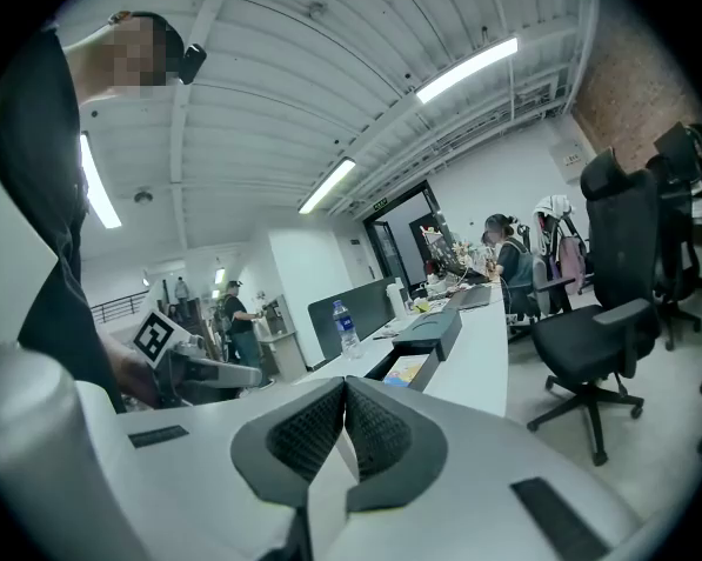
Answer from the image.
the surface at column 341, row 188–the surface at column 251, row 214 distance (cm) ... 164.5
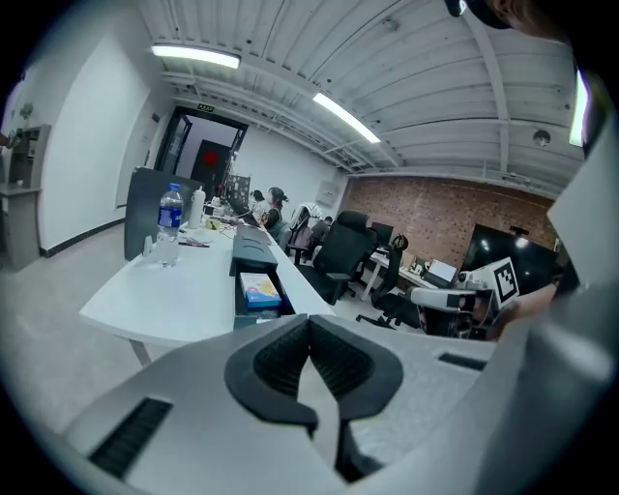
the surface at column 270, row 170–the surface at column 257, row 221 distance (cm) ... 257.7
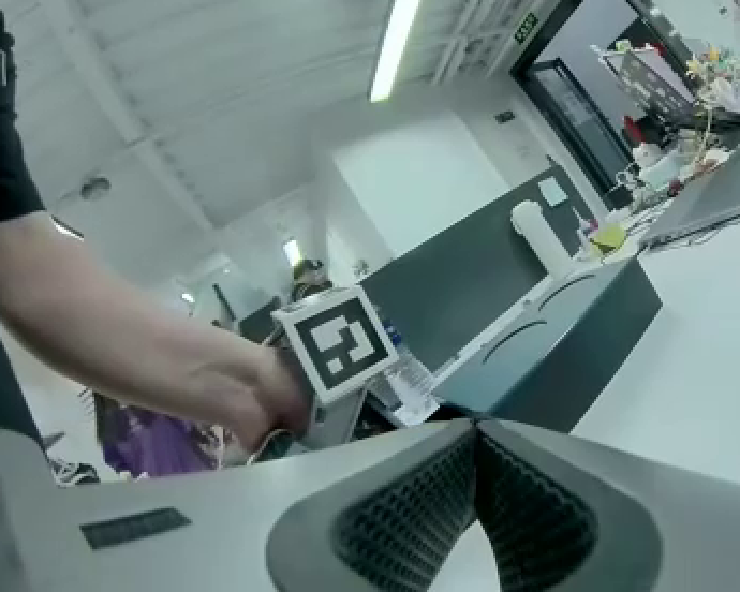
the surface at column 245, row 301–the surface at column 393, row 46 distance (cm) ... 311.8
